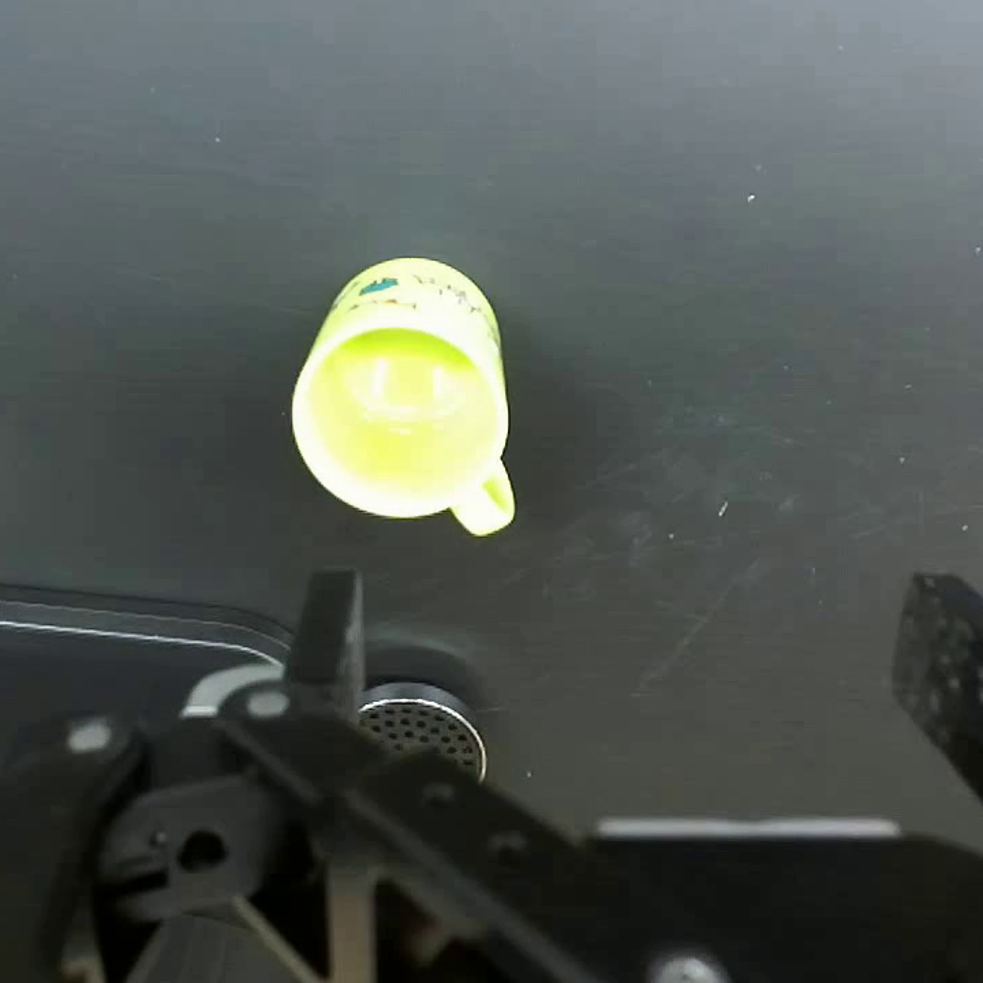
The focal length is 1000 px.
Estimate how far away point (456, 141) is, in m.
0.439
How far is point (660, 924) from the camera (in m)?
0.074
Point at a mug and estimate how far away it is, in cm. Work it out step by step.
Pixel: (402, 415)
Endpoints: (391, 260), (405, 518)
Span in pixels = sqrt((405 - 391)^2 + (518 - 260)^2) = 258 px
True span ≈ 11.6 cm
Distance = focal length * true span / span in pixels = 1000 * 11.6 / 258 = 45.0 cm
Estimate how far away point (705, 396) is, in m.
0.494
